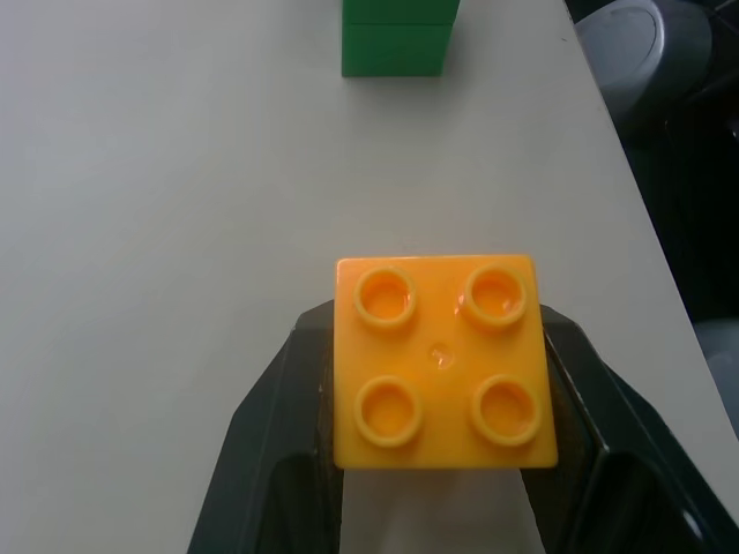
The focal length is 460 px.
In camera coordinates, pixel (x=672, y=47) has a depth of 28.2cm.
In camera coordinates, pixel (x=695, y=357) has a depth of 11.2cm.
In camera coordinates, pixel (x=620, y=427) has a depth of 6.1cm.
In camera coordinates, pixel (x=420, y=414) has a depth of 6.7cm.
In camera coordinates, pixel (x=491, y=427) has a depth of 6.9cm.
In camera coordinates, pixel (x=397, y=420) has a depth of 7.0cm.
